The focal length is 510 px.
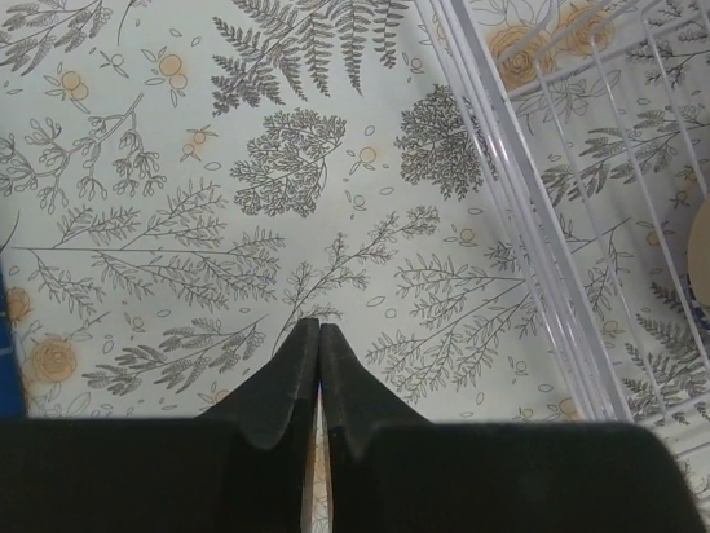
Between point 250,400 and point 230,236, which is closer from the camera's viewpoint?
point 250,400

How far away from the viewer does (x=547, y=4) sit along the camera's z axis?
28.6 centimetres

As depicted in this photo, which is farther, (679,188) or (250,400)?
(679,188)

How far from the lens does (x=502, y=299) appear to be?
0.974 feet

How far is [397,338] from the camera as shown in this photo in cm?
29.6

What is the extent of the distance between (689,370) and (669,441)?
1.73 inches

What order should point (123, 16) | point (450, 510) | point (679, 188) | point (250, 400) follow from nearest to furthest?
point (450, 510), point (250, 400), point (123, 16), point (679, 188)

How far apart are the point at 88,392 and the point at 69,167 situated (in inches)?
5.20

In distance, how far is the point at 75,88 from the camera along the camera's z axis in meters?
0.28

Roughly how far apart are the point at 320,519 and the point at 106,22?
0.29 m

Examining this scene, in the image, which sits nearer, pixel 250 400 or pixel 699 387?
pixel 250 400

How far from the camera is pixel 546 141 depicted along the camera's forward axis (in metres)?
0.29

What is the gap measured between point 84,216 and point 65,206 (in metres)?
0.01

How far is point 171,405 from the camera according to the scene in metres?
0.29

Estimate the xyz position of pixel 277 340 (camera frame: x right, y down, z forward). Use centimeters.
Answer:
(-4.5, 4.3, 29.3)

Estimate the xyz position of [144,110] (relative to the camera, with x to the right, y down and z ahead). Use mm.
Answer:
(-119, -88, 280)

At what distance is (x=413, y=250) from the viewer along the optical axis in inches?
11.51

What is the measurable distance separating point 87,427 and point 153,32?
0.30m

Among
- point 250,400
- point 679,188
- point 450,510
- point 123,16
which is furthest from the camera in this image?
point 679,188

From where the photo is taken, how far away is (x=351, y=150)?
0.29m

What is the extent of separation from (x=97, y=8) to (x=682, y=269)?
364 millimetres

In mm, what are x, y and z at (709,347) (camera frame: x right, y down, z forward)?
(206, 47, 305)

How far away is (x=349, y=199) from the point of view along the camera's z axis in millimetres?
289
